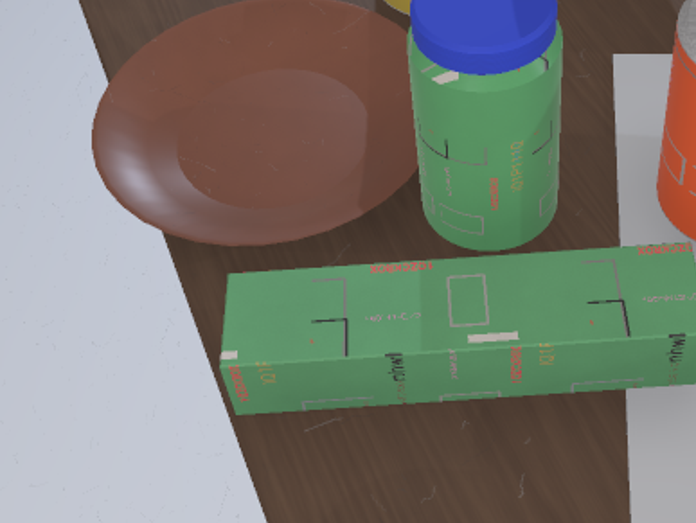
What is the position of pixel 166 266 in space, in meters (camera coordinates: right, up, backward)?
(-0.207, -0.005, -1.397)

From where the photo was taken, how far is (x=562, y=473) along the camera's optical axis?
1.590 ft

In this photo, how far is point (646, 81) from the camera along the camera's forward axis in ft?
2.010

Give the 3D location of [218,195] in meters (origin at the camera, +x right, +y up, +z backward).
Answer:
(-0.063, 0.033, -0.594)

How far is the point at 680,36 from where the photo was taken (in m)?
0.478

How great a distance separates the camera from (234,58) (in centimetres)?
64.8

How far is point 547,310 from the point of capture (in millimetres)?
485

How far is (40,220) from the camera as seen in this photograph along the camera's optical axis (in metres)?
1.463

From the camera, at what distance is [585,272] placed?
0.495 meters

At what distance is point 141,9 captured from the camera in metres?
0.696

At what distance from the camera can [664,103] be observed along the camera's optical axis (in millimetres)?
602

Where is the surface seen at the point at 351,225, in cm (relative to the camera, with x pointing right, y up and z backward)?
(0.2, 1.7, -57.8)
